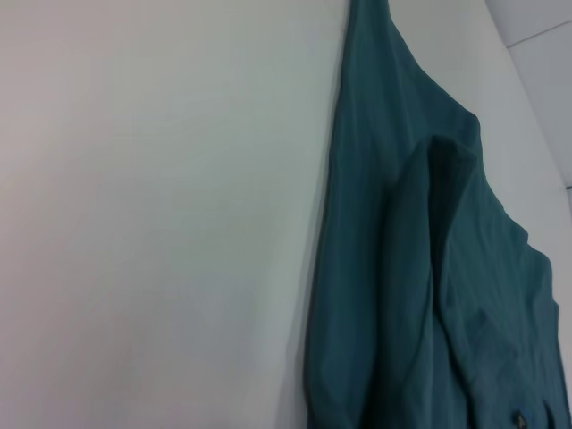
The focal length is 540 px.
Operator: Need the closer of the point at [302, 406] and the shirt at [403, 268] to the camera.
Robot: The point at [302, 406].
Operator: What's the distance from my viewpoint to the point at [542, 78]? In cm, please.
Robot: Approx. 98.8 cm.
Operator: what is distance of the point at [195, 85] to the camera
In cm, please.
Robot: Approx. 21.1 cm.
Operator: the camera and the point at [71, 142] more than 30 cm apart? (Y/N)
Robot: N.
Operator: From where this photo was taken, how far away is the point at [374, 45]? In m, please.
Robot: Approx. 0.377 m.
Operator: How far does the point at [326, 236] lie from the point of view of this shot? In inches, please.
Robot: Approx. 10.1 in.
